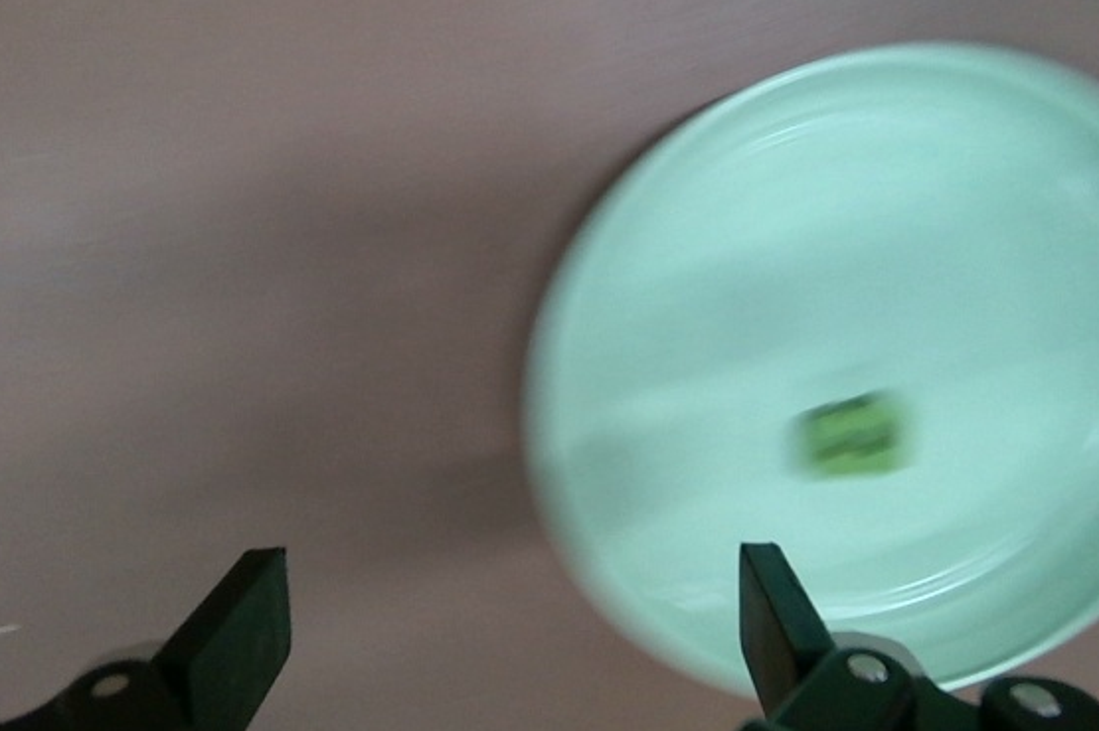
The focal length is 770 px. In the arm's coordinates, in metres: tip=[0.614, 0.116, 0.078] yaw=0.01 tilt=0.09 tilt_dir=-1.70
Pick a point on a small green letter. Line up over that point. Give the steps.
Small green letter: at (854, 429)
Spot straight below the gripper: (530, 417)
Offset right in the picture ≈ 0.102 m
Offset up in the picture ≈ -0.004 m
Picture right, in the arm's axes = (cos(yaw), sin(yaw)) = (cos(0.01), sin(0.01)) = (1.000, 0.010)
Picture up, in the arm's axes = (-sin(yaw), cos(yaw)) = (-0.010, 1.000)
Move = offset right × picture right + offset up × picture up = 0.102 × (1.000, 0.010) + (-0.004) × (-0.010, 1.000) = (0.102, -0.003) m
Goal = tip + move = (0.614, 0.116) + (0.102, -0.003) = (0.716, 0.113) m
Distance to move = √(0.102² + (-0.003)²) = 0.102 m
Already lined up (within 0.02 m)? 0.102 ≥ 0.02, so no
